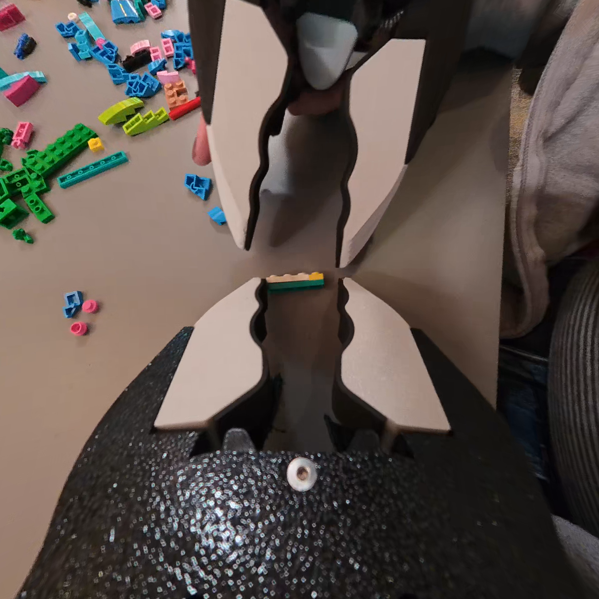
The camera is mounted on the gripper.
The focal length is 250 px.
Prompt: I'd like the distance from the camera to point (468, 85). Report lengths in metres.
Response: The depth is 0.184 m.

Prompt: Is the table @ (129, 259) out past 0.2 m from the camera? Write 1 for yes and 0 for no.
Response: 0

Prompt: Point (559, 80) — depth (metres)?
Response: Point (559, 80) sits about 0.138 m away.

Prompt: I'd like the distance from the camera to point (327, 156). Report lengths in metres.
Response: Roughly 0.172 m from the viewpoint.

Prompt: point (328, 308) further than 0.18 m from cam
Write 1 for yes and 0 for no.
Response: 0

Prompt: Give the depth of point (414, 176) relative to the camera. Report lengths in metres.
Response: Point (414, 176) sits about 0.165 m away.

